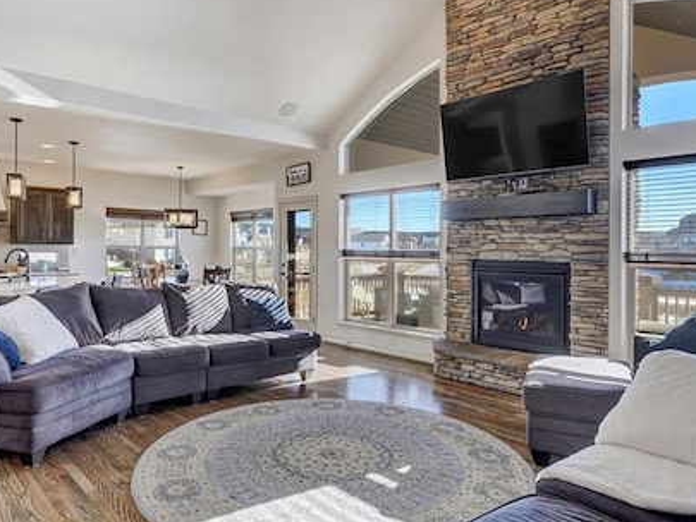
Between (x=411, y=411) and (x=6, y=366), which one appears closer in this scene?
(x=6, y=366)

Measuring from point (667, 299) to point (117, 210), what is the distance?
877cm

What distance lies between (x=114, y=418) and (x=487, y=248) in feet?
12.5

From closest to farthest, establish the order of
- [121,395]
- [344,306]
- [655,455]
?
[655,455], [121,395], [344,306]

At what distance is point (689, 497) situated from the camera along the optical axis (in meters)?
1.76

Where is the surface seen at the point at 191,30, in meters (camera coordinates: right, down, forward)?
(-1.48, -2.18, 4.72)

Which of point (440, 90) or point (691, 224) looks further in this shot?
point (440, 90)

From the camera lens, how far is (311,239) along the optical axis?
754 centimetres

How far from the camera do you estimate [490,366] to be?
5.09m

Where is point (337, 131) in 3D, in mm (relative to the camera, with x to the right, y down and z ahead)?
(-167, -1796, 7108)

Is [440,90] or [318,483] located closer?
[318,483]

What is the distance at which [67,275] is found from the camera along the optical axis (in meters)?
8.53

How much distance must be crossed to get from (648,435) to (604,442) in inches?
6.9

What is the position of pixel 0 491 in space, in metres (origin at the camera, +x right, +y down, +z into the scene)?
(-1.87, 1.24, 2.63)

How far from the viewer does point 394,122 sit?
21.9 ft

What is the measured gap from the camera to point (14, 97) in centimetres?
448

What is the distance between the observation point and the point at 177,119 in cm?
572

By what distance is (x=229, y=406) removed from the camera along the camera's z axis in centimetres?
427

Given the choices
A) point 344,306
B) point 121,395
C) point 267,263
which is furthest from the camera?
point 267,263

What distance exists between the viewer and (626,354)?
4613 mm

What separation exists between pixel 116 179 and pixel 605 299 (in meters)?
8.44

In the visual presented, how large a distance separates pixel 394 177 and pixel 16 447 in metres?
4.82

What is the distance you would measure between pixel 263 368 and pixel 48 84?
11.0 feet
